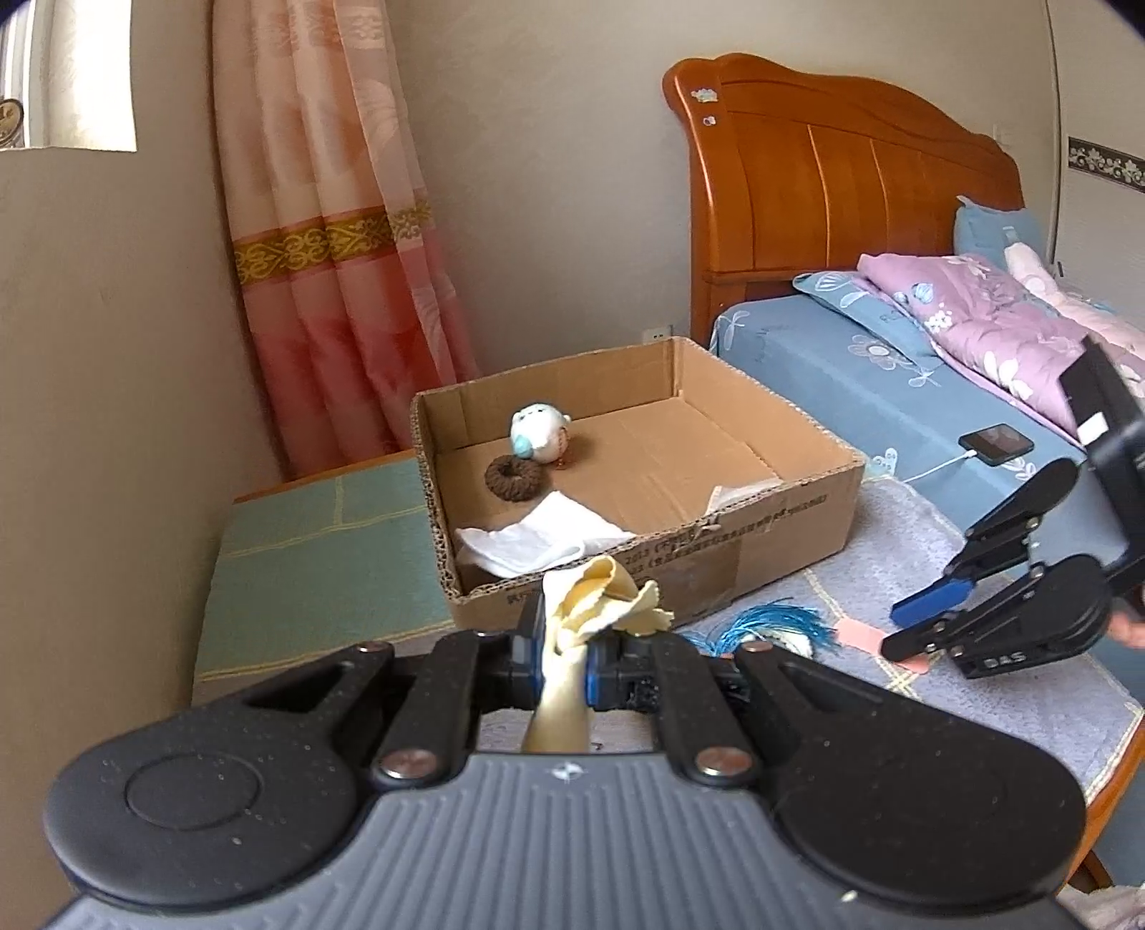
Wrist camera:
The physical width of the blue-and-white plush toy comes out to 0.04 m.
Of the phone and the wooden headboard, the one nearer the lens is the phone.
